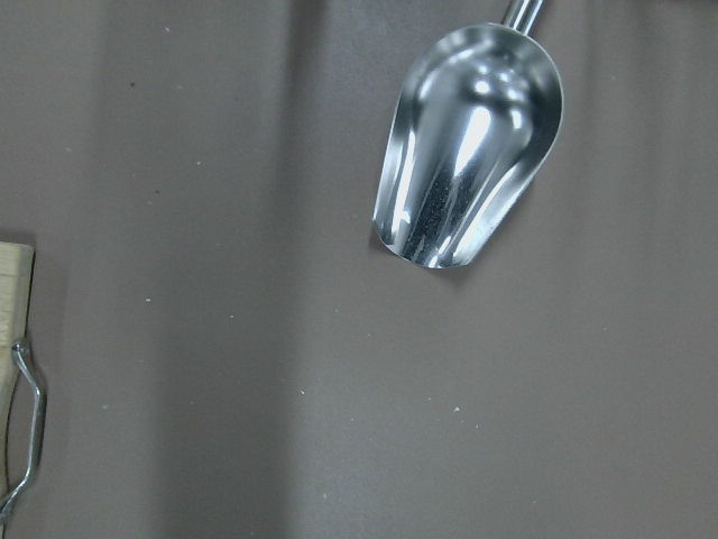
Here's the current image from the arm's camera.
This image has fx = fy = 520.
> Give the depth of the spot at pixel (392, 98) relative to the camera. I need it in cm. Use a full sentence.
Looking through the camera, the spot at pixel (392, 98) is about 34.4 centimeters away.
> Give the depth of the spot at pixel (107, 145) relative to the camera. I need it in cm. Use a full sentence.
Looking through the camera, the spot at pixel (107, 145) is about 34.0 centimeters away.
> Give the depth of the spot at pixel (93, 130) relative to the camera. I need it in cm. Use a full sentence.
Looking through the camera, the spot at pixel (93, 130) is about 34.0 centimeters away.
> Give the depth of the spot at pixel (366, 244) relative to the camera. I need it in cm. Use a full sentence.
Looking through the camera, the spot at pixel (366, 244) is about 34.2 centimeters away.
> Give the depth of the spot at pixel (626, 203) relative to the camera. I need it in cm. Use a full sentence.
Looking through the camera, the spot at pixel (626, 203) is about 34.5 centimeters away.
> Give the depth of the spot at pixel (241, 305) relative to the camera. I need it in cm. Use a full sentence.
Looking through the camera, the spot at pixel (241, 305) is about 33.9 centimeters away.
